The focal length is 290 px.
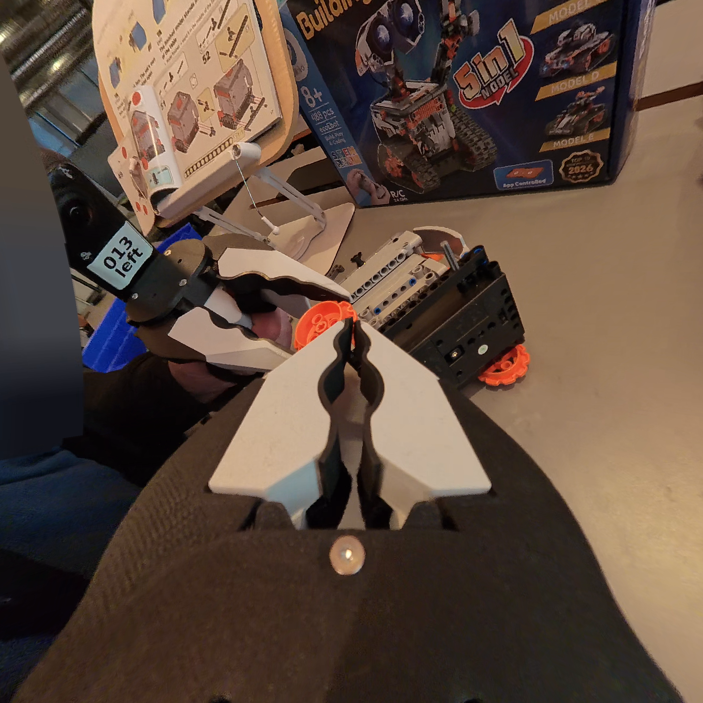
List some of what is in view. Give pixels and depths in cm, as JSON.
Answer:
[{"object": "open instruction booklet", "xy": [197, 95], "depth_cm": 34.4}, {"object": "dark toy box", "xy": [475, 95], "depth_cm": 25.4}, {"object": "model", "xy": [456, 315], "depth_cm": 17.6}]

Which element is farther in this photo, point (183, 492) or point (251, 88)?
point (251, 88)

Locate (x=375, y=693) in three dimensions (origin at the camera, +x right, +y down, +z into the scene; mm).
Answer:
(3, 43, 37)

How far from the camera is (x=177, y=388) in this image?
26.5 centimetres

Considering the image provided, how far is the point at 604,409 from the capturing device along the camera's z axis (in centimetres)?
19.1

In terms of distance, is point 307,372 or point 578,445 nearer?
point 307,372

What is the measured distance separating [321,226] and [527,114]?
311 millimetres

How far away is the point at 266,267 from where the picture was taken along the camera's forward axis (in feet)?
0.604

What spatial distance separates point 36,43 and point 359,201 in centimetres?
635.4

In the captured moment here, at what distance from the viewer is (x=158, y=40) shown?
1.157 feet

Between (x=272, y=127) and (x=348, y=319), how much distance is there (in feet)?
0.985

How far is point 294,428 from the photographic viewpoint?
77mm

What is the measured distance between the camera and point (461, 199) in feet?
1.170

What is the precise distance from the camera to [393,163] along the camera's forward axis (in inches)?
14.30

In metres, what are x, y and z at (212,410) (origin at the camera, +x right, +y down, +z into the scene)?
(-0.144, 0.061, 0.305)

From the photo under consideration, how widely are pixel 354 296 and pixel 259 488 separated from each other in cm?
17.8

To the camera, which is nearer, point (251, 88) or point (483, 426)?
point (483, 426)

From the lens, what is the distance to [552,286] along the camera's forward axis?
247mm
